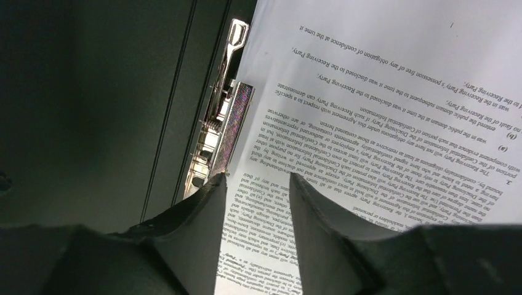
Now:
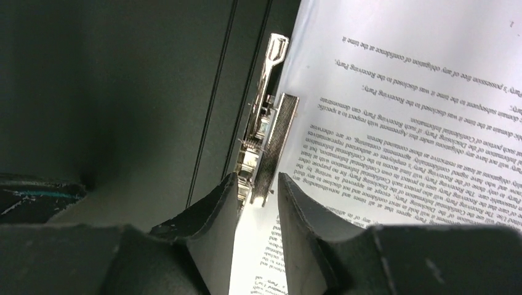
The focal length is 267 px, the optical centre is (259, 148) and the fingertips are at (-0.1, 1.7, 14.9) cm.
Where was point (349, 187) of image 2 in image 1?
[302, 169]
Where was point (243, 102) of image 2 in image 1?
[205, 85]
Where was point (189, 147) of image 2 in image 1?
[152, 125]
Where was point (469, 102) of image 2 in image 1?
[412, 95]
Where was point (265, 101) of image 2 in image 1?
[226, 84]
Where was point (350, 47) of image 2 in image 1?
[307, 36]
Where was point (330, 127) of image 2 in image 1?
[286, 112]
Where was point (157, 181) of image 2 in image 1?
[120, 158]
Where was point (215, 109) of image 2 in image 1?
[178, 90]
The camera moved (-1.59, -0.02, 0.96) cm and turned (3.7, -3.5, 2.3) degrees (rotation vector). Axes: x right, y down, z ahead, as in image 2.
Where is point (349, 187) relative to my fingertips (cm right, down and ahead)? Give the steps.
Same point in image 1: (302, 169)
Lens distortion: small
With the camera's turn undone = (302, 169) rotated by (-3.7, 3.5, -2.3) degrees = (320, 185)
Shift in x = 320 - 349 = -29 px
Pixels from centre = 320 - 259 = 61 px
Depth = (focal length * move right - pixels from centre * move ahead) / shift = (267 * (-1.59) - 61 * 0.96) / (-29) = (-424.53 - 58.56) / (-29) = -483.09 / (-29) = 16.7 cm
Right of the camera = (x - centre x) * depth / focal length = (349 - 259) * 16.7 / 267 = 5.6 cm
Down from the camera = (y - centre y) * depth / focal length = (187 - 148) * 16.7 / 267 = 2.4 cm
From the fingertips = (right, down, depth) - fingertips = (5.6, 2.4, 16.7) - (-0.1, 1.7, 14.9) = (5.7, 0.7, 1.8) cm
Between the fingers? no
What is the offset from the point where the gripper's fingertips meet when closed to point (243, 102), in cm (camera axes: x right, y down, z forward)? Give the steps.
Same point in image 1: (205, 85)
Lens distortion: small
With the camera's turn undone = (205, 85) rotated by (-3.7, 3.5, -2.3) degrees = (220, 105)
Shift in x = 220 - 243 = -23 px
Pixels from centre = 220 - 259 = -39 px
Depth = (focal length * move right - pixels from centre * move ahead) / shift = (267 * (-1.59) - (-39) * 0.96) / (-23) = (-424.53 - (-37.44)) / (-23) = -387.09 / (-23) = 16.8 cm
Right of the camera = (x - centre x) * depth / focal length = (243 - 259) * 16.8 / 267 = -1.0 cm
Down from the camera = (y - centre y) * depth / focal length = (102 - 148) * 16.8 / 267 = -2.9 cm
From the fingertips = (right, down, depth) - fingertips = (-1.0, -2.9, 16.8) - (-0.1, 1.7, 14.9) = (-0.9, -4.6, 1.9) cm
Between the fingers? no
